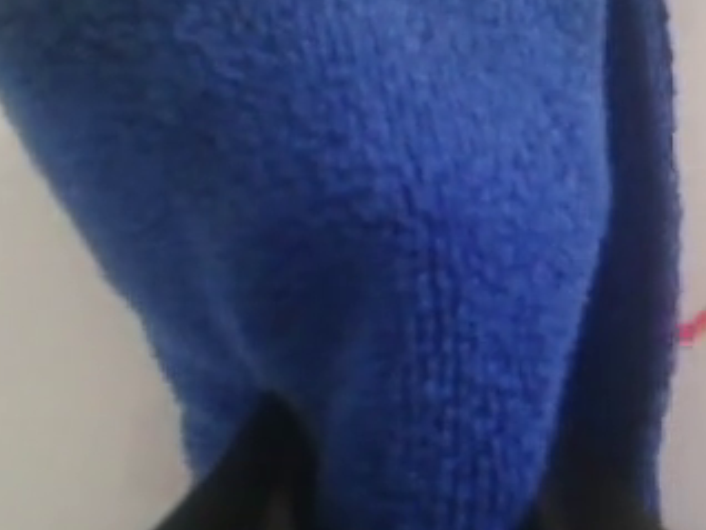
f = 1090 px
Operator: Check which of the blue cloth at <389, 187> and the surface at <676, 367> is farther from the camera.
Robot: the surface at <676, 367>
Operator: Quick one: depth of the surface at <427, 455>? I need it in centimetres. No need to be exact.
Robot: 9cm
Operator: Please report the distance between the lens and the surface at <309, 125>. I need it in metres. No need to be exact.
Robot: 0.09m
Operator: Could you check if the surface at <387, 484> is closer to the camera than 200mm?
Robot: yes
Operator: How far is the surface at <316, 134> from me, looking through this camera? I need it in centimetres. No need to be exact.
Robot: 9cm
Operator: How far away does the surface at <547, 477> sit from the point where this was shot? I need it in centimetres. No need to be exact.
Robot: 10cm
